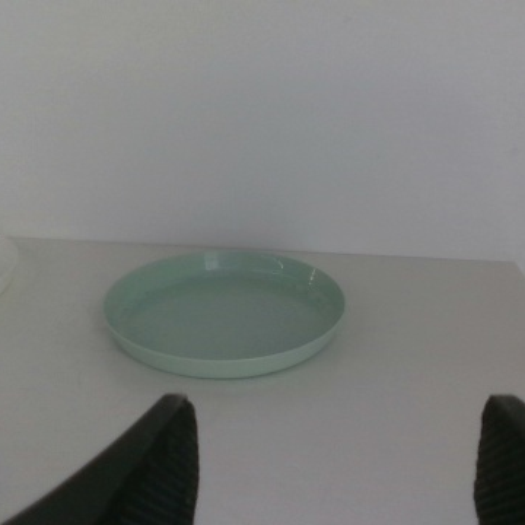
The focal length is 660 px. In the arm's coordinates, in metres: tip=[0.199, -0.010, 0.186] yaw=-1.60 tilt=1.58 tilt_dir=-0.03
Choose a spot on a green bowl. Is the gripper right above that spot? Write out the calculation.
Green bowl: at (223, 309)
Spot straight below the gripper: below the image
Error right in the image ≈ -0.076 m
Error up in the image ≈ 0.393 m
Image right, in the arm's axes = (cos(yaw), sin(yaw)) = (cos(-1.60), sin(-1.60)) = (-0.029, -1.000)
Image up, in the arm's axes = (-sin(yaw), cos(yaw)) = (1.000, -0.029)
Move = error right × image right + error up × image up = -0.076 × (-0.029, -1.000) + 0.393 × (1.000, -0.029) = (0.395, 0.065) m
Target = tip + move = (0.199, -0.010) + (0.395, 0.065) = (0.594, 0.055) m
Length of the move = √(0.395² + 0.065²) = 0.400 m
Lined up (within 0.02 m)? 0.400 ≥ 0.02, so no
